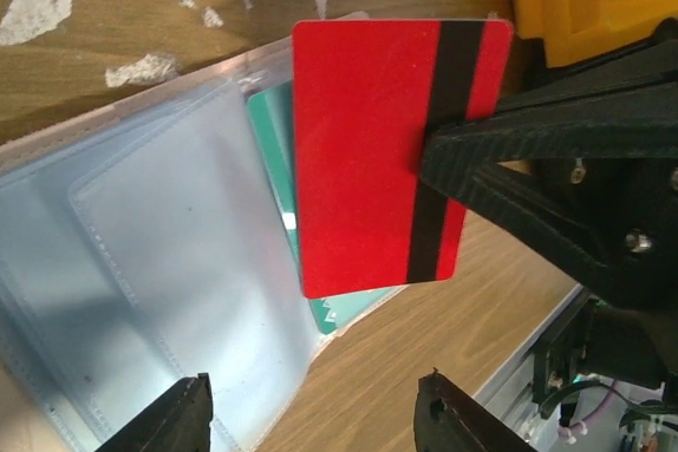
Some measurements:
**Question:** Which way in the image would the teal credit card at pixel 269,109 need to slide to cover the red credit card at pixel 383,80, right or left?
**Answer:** right

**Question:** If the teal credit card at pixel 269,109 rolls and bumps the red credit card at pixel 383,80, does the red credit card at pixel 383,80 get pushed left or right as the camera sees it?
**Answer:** right

